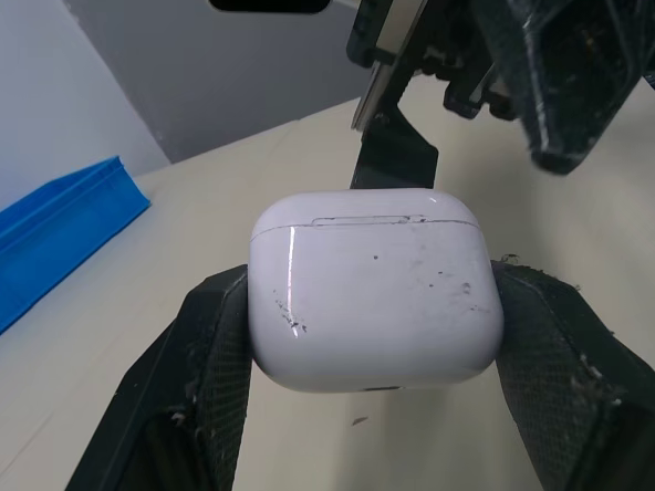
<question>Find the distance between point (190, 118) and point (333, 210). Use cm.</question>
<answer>84.7 cm</answer>
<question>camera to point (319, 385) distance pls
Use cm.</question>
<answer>8.1 cm</answer>
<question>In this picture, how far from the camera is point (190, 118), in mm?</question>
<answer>854 mm</answer>
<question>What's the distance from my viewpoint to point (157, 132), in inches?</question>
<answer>35.0 in</answer>
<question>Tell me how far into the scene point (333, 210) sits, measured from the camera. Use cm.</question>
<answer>8.8 cm</answer>
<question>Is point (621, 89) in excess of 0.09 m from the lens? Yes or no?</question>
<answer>No</answer>
